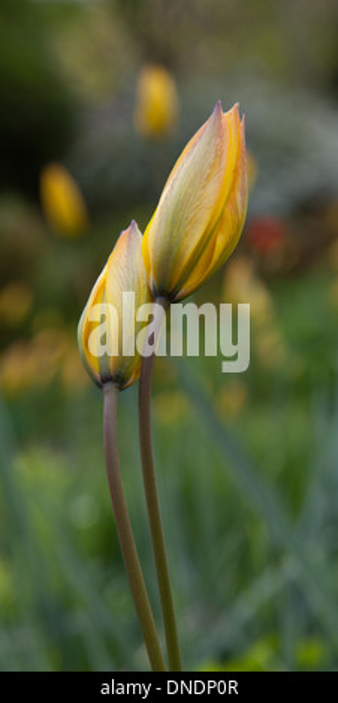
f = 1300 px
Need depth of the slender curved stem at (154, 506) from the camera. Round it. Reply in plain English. The z-distance from the camera to the slender curved stem at (154, 506) is 36 cm.
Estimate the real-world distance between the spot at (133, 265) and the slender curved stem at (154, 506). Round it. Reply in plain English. The distance of the spot at (133, 265) from the slender curved stem at (154, 506) is about 7 cm.
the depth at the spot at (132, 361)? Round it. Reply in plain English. Along the camera's viewing axis, the spot at (132, 361) is 38 cm out.
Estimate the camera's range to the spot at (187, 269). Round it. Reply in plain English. The estimated depth of the spot at (187, 269) from the camera is 39 cm.
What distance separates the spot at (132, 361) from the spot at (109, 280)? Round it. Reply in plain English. Straight-line distance, the spot at (132, 361) to the spot at (109, 280): 3 cm.
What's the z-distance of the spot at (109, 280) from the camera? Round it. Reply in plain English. The distance from the camera to the spot at (109, 280) is 39 cm.
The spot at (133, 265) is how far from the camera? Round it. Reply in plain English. The spot at (133, 265) has a depth from the camera of 39 cm.
